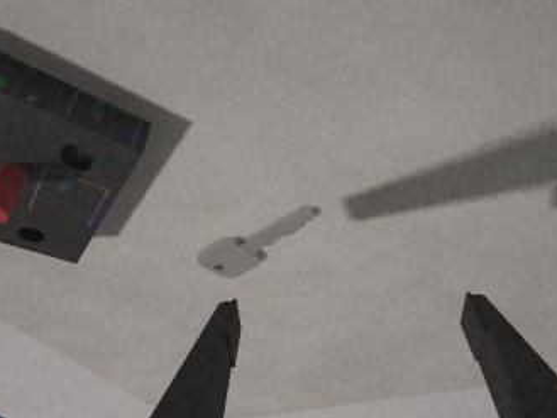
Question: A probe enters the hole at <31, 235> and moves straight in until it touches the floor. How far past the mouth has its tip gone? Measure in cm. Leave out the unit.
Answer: 0.5

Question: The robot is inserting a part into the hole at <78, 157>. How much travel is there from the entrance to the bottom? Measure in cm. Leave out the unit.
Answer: 0.4

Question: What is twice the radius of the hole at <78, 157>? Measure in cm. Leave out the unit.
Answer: 1.0

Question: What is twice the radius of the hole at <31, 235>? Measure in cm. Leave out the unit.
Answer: 0.8

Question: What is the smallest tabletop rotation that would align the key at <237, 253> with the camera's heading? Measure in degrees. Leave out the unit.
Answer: 50

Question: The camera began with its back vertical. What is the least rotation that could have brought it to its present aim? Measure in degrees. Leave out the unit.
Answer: 41

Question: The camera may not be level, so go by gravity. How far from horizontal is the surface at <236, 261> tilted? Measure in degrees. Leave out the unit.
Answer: 0

